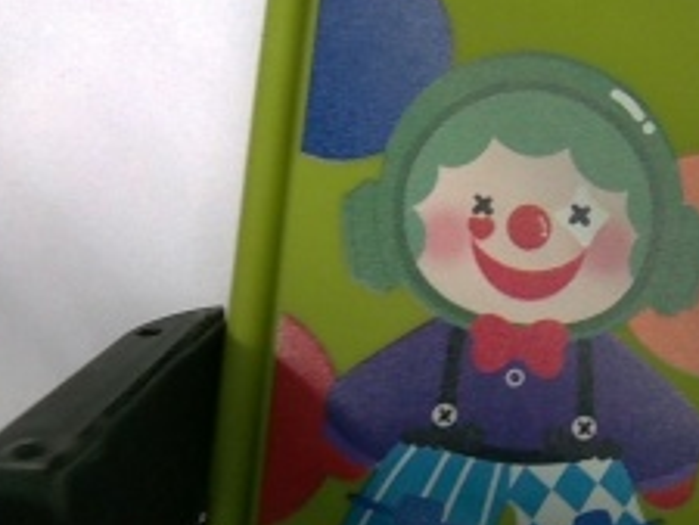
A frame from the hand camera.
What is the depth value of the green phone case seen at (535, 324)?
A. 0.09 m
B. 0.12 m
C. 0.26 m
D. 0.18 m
A
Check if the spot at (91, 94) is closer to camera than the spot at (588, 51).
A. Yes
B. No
B
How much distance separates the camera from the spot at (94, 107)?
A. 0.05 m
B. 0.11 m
B
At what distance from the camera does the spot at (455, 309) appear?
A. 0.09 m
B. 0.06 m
A
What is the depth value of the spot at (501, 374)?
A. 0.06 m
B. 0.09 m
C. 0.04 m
B
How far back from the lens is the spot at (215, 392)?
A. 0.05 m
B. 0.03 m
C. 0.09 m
C
